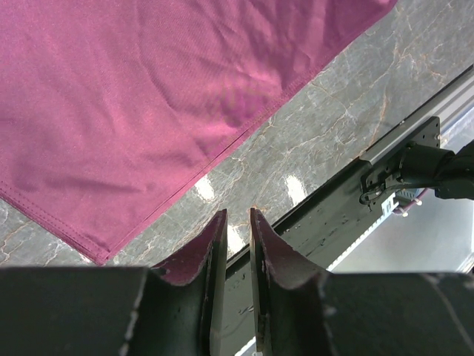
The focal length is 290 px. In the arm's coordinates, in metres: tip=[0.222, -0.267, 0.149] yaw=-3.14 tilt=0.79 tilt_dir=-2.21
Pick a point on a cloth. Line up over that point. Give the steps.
Cloth: at (127, 96)
Where the gripper would land: (159, 164)
Gap right in the picture ~ -0.023 m
Gap up in the picture ~ 0.060 m
Picture right, in the arm's axes = (cos(yaw), sin(yaw)) = (cos(-3.14), sin(-3.14)) = (-1.000, -0.002)
Picture up, in the arm's axes = (-sin(yaw), cos(yaw)) = (0.002, -1.000)
Move = gap right * picture right + gap up * picture up = -0.023 * (-1.000, -0.002) + 0.060 * (0.002, -1.000) = (0.023, -0.060) m
Goal = tip + move = (0.222, -0.267) + (0.023, -0.060) = (0.245, -0.327) m
Length of the move = sqrt(0.023**2 + (-0.060)**2) = 0.064 m
Lined up before moving (within 0.02 m)? 0.064 >= 0.02, so no
